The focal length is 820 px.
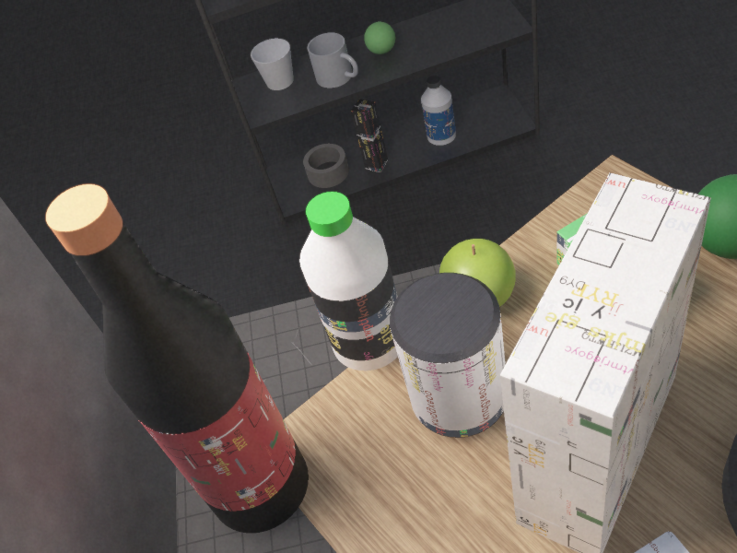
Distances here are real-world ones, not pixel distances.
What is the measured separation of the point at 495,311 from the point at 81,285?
1.555 m

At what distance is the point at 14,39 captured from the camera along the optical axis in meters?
2.658

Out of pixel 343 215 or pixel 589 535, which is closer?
pixel 589 535

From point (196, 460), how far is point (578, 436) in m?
0.229

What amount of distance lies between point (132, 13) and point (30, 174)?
73.0 cm

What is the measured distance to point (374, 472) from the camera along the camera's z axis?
599 millimetres

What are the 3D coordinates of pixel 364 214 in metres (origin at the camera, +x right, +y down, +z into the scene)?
(-0.010, -0.143, 1.876)

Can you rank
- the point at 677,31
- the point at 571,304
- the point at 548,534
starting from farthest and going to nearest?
the point at 677,31, the point at 548,534, the point at 571,304

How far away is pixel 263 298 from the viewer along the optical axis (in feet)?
5.818

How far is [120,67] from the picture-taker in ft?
8.005

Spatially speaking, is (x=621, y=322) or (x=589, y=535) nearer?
(x=621, y=322)

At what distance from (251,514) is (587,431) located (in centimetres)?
26.0

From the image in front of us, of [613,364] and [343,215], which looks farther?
[343,215]

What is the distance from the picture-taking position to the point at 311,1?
8.125 feet

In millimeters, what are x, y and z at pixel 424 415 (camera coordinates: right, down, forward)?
(40, 101, 594)

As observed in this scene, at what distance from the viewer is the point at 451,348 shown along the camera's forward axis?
0.523 m

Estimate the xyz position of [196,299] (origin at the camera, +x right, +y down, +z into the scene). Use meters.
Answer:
(-0.095, 0.013, 0.453)

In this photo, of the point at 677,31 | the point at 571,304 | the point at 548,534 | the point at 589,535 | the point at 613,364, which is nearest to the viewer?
the point at 613,364

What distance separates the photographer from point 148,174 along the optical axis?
2.105 m

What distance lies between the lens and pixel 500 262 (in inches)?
25.05

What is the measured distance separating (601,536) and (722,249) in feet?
0.849

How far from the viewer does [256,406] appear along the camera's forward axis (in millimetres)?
502

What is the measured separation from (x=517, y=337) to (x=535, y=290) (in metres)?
0.049
